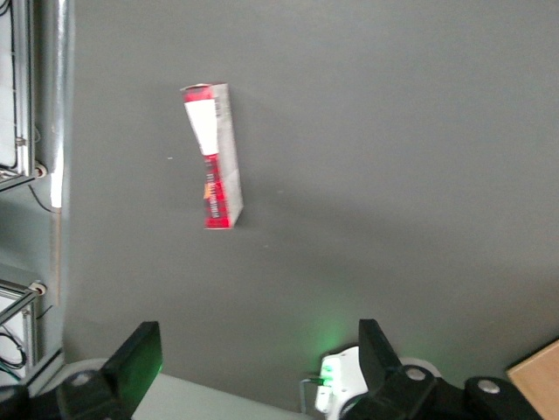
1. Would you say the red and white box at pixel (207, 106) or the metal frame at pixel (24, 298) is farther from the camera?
The metal frame
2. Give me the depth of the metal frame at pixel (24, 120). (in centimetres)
About 133.9 cm
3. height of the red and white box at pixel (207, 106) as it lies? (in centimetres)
About 10.8 cm
